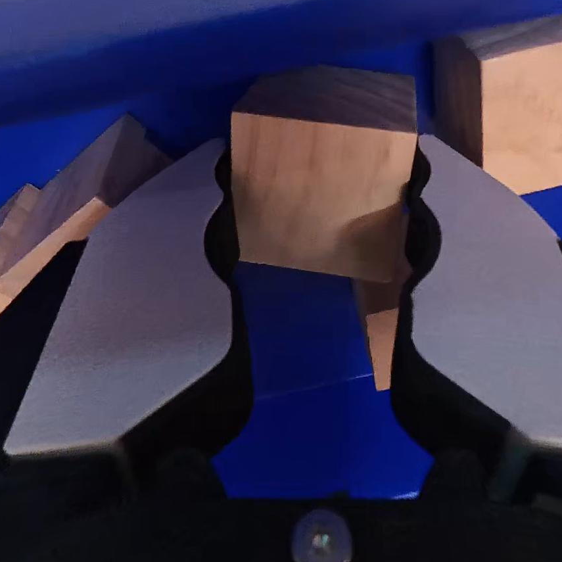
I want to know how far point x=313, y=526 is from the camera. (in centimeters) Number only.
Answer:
5.8
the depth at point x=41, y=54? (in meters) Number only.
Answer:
0.064
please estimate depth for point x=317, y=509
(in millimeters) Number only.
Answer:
58
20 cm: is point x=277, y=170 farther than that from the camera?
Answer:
No
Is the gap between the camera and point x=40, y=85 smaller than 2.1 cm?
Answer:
No
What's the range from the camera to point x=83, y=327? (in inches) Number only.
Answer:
3.2
